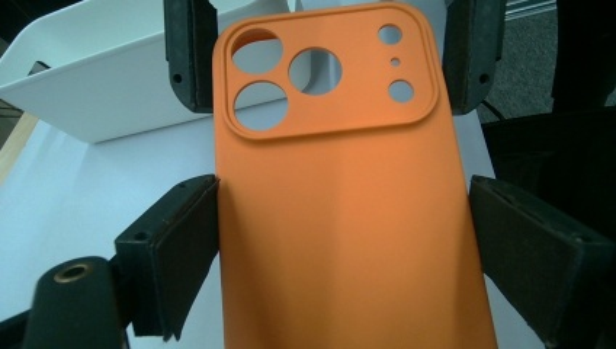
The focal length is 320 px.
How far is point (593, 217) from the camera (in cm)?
23.9
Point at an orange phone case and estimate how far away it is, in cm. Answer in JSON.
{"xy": [352, 265], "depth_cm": 8.2}
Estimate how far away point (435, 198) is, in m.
0.09
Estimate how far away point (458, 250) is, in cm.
8.2
